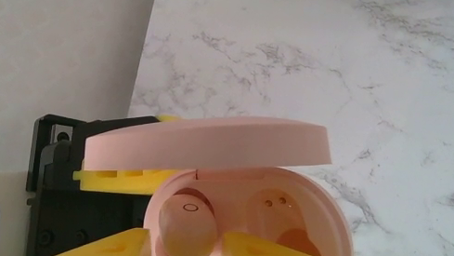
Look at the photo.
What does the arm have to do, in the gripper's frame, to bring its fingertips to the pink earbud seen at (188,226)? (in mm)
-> 1 mm to the left, 3 mm up and 3 mm forward
